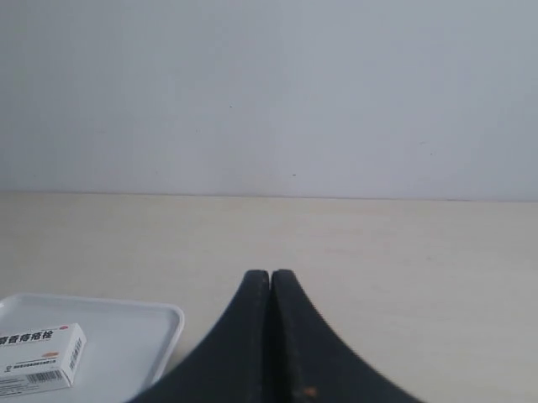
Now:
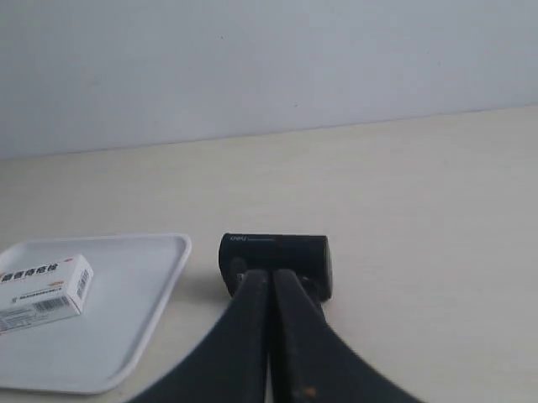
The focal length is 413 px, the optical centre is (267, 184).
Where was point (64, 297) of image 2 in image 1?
[57, 371]
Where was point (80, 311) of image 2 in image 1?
[71, 384]
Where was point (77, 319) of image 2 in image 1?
[68, 391]
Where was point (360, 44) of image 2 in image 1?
[359, 131]
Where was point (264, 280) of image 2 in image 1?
on the gripper
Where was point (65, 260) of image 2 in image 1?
[61, 328]
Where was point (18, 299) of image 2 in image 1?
[12, 368]
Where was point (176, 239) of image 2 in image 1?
[170, 313]
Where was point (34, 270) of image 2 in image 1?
[29, 336]
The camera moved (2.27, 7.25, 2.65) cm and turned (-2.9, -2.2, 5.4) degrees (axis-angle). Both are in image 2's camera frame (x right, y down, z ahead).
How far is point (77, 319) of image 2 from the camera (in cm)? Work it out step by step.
Match in image 1: (68, 391)
Lens distortion: small
With the camera's turn undone = (68, 391) rotated by (2.9, 2.2, -5.4) degrees = (110, 379)
Disparity in y = 379 - 319 = 60 px
Pixels from centre = 379 - 184 = 195 px
Depth = (focal length · move down - pixels from centre · move ahead) / disparity = (413 · 7.25 - 195 · 2.65) / 60 = (2994.25 - 516.75) / 60 = 2477.5 / 60 = 41.3 cm
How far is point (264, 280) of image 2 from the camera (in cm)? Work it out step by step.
Match in image 1: it moves with the camera, so can't triangulate
Estimated depth ≈ 10.7 cm
